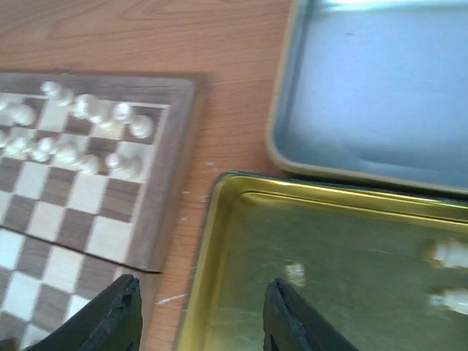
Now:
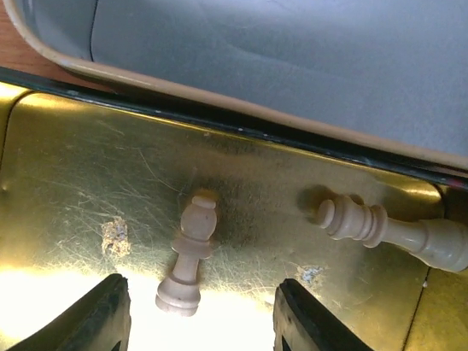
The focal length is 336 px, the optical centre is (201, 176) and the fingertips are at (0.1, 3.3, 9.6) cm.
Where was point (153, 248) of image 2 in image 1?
[321, 282]
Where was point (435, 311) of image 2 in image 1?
out of view
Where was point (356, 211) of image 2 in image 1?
[462, 246]
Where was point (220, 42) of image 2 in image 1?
[354, 157]
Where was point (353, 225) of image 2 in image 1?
[461, 256]
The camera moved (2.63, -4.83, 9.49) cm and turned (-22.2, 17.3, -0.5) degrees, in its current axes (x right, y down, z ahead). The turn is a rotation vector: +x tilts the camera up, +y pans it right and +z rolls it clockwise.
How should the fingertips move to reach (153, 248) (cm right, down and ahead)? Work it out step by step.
Same point in image 1: (321, 282)
Lens distortion: small
Without the rotation = (321, 282) rotated by (22.2, -17.3, 0.5) degrees = (211, 146)
Disparity in y = 146 - 248 = -102 px
Pixels from centre = 146 - 176 = -30 px
Depth = (focal length * move down - pixels from centre * move ahead) / disparity = (336 * (-4.83) - (-30) * 9.49) / (-102) = (-1622.88 - (-284.7)) / (-102) = -1338.18 / (-102) = 13.1 cm
Right of the camera = (x - centre x) * depth / focal length = (153 - 201) * 13.1 / 336 = -1.9 cm
Down from the camera = (y - centre y) * depth / focal length = (248 - 176) * 13.1 / 336 = 2.8 cm
From the fingertips = (right, down, depth) - fingertips = (-1.9, 2.8, 13.1) - (0.1, 3.3, 9.6) = (-2.0, -0.5, 3.5) cm
Between the fingers? no
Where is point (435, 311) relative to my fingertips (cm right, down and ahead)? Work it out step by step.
Same point in image 1: out of view, so can't triangulate
Depth: about 11.8 cm
Right of the camera: about 8.4 cm
Down from the camera: about 4.8 cm
From the fingertips = (right, down, depth) - fingertips = (8.4, 4.8, 11.8) - (0.1, 3.3, 9.6) = (8.3, 1.5, 2.2) cm
Between the fingers? no
